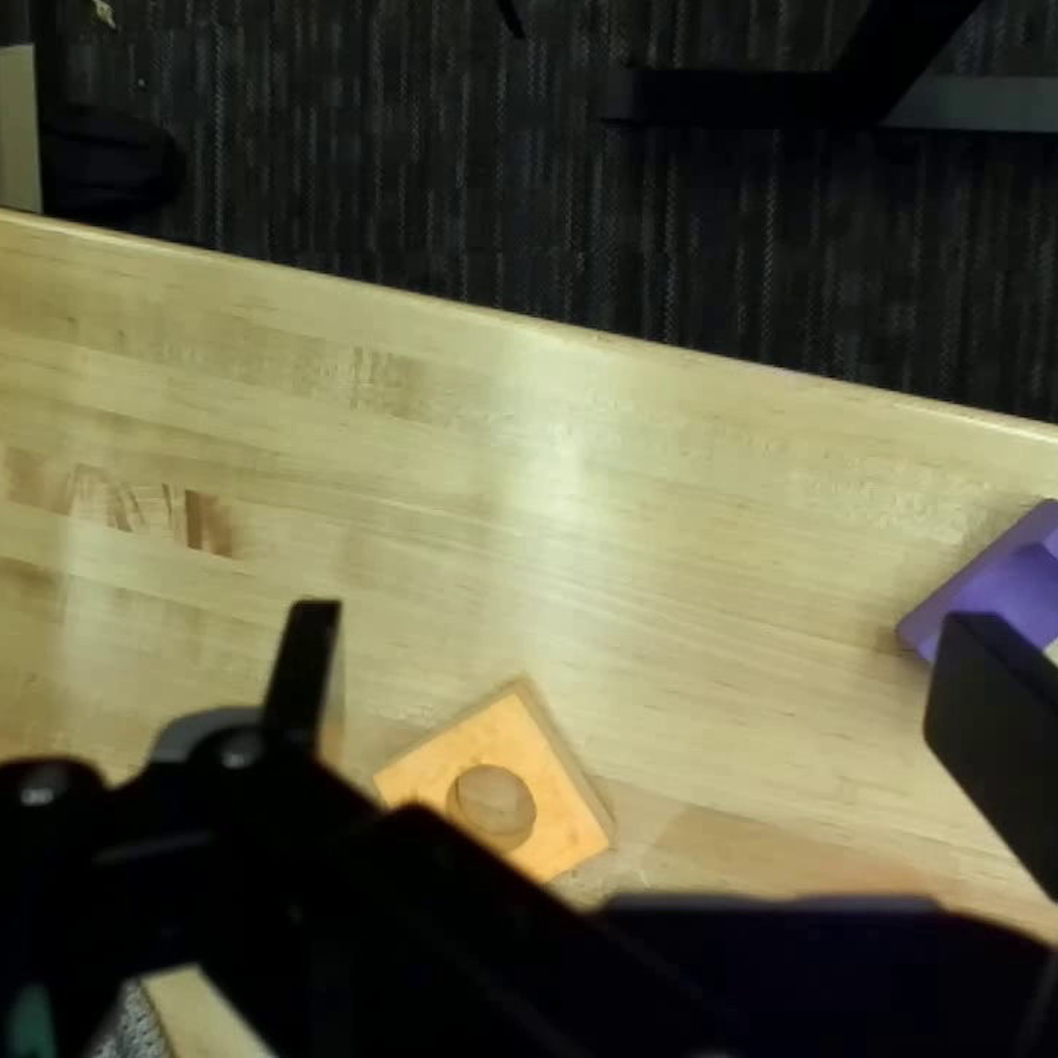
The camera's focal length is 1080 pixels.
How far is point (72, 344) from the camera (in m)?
0.51
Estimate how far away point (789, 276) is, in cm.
128.9
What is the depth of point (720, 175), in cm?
129.5
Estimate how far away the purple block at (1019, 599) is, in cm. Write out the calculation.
Actual size ≈ 4.1 cm
Endpoints: (980, 554), (1054, 641)
Apparent size = sqrt((1054 - 980)^2 + (641 - 554)^2) = 114 px
Distance = focal length * actual size / apparent size = 1080 * 4.1 / 114 = 38.8 cm
